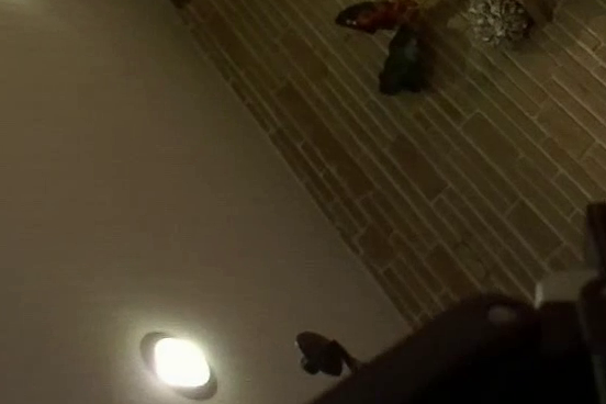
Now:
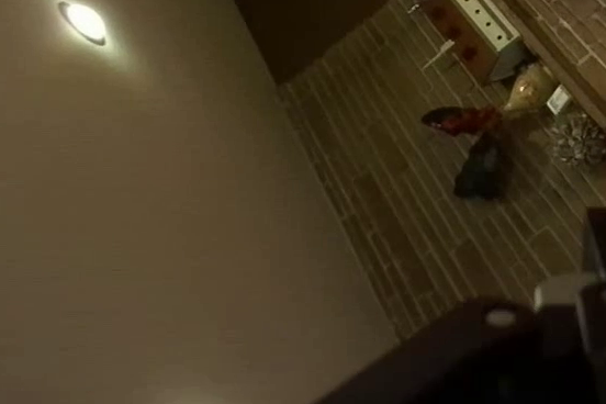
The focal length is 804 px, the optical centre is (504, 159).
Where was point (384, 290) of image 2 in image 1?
[323, 196]
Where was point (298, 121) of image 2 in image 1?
[206, 41]
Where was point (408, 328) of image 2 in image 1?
[354, 230]
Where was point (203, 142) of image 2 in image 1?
[108, 64]
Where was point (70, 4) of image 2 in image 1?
out of view
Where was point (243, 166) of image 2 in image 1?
[155, 86]
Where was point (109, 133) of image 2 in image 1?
[3, 57]
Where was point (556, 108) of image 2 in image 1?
out of view
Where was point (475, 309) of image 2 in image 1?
on the gripper
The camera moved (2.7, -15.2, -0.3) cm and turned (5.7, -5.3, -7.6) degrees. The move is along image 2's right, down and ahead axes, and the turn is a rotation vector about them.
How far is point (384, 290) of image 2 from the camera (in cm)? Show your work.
In image 1: (323, 196)
Lens distortion: small
Without the rotation = (323, 196) rotated by (-5.7, 5.3, 7.6) degrees = (390, 256)
Parallax in y = 256 - 290 = -34 px
Pixels from centre = 256 - 159 = 97 px
Depth = (focal length × move down - pixels from centre × move ahead) / parallax = (804 × (-15.2) - 97 × (-0.3)) / (-34) = (-12220.8 - (-29.1)) / (-34) = -12191.7 / (-34) = 358.6 cm
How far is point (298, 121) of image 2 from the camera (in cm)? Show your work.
In image 1: (206, 41)
Lens distortion: small
Without the rotation = (206, 41) rotated by (-5.7, 5.3, 7.6) degrees = (303, 92)
Parallax in y = 92 - 121 = -29 px
Pixels from centre = 92 - 159 = -67 px
Depth = (focal length × move down - pixels from centre × move ahead) / parallax = (804 × (-15.2) - (-67) × (-0.3)) / (-29) = (-12220.8 - 20.1) / (-29) = -12240.9 / (-29) = 422.1 cm
